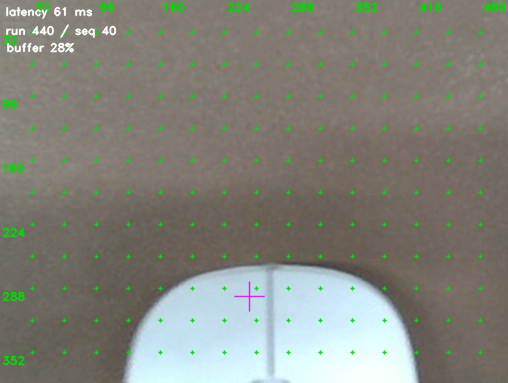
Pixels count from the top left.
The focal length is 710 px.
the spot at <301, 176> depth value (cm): 14.2
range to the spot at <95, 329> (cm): 14.6
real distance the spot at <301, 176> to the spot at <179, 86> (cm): 2.9
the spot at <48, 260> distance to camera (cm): 14.6
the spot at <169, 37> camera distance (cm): 14.2
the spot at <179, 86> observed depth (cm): 14.2
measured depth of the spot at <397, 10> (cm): 13.9
